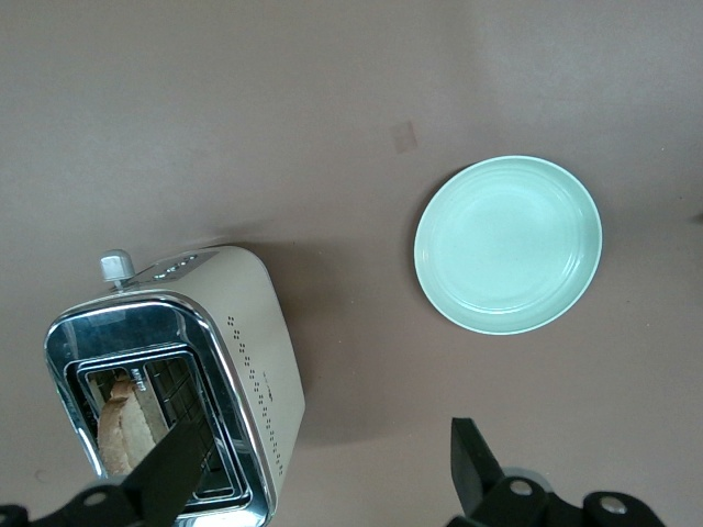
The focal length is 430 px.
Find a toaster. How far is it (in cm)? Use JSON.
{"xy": [189, 328], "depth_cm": 32.8}
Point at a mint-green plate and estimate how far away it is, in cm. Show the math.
Position in the image: (509, 240)
Endpoints: (415, 245), (601, 245)
Apparent span = 601 - 415 = 186 px
Real span ~ 20.0 cm
Depth = focal length * real span / apparent span = 430 * 20.0 / 186 = 46.2 cm
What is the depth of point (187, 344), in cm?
33.1
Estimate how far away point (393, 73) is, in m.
0.44
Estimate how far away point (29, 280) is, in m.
0.52
